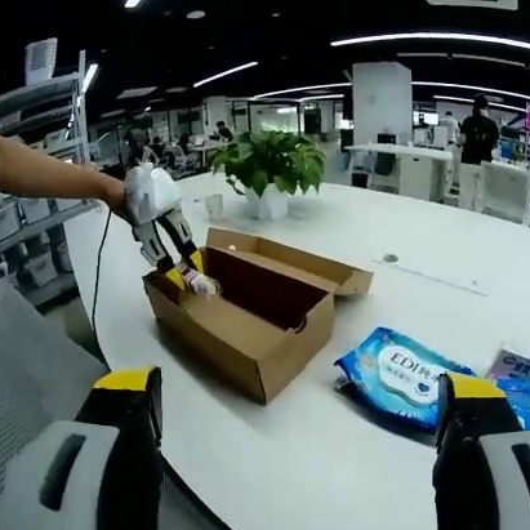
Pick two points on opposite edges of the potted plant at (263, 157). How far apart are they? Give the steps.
Physical span: about 24.1 cm
Endpoints: (242, 134), (294, 192)
Span in pixels = sqrt((294 - 242)^2 + (192 - 134)^2) = 78 px
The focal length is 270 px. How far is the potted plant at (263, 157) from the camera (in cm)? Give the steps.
Distance from the camera = focal length * physical span / span in pixels = 270 * 24.1 / 78 = 83.4 cm
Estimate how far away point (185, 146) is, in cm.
553.2
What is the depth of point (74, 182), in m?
0.302
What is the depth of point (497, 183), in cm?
171.1
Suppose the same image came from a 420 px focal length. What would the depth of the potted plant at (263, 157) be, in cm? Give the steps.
Distance from the camera = focal length * physical span / span in pixels = 420 * 24.1 / 78 = 129.8 cm
